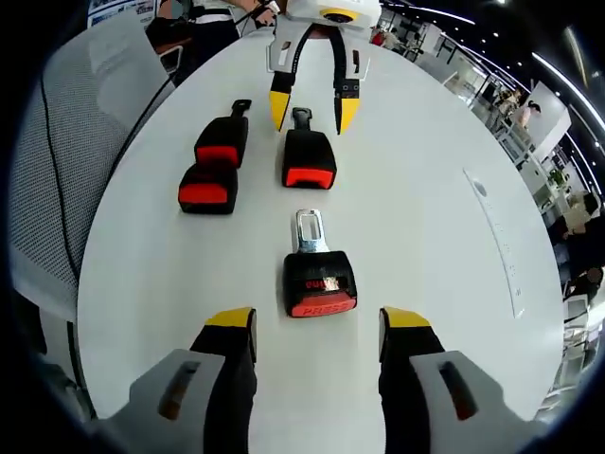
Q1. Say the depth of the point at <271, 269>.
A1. 0.161 m.

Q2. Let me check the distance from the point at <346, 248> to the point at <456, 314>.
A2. 0.156 m.

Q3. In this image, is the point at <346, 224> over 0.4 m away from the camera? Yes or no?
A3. No.

